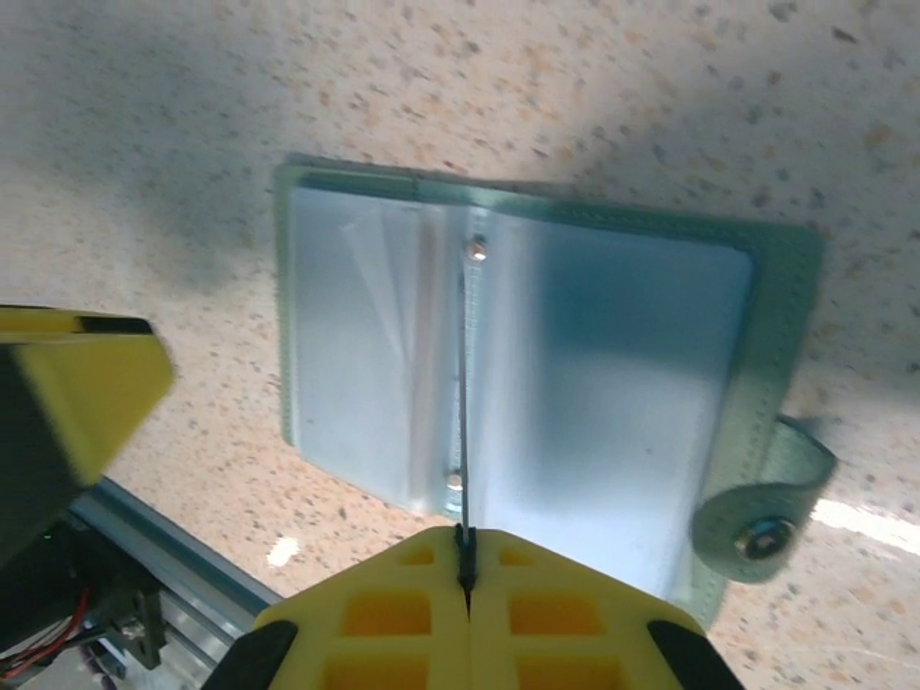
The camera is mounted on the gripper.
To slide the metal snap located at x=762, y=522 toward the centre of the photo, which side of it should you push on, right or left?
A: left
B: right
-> B
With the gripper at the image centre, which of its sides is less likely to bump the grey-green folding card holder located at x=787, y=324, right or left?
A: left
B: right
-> A
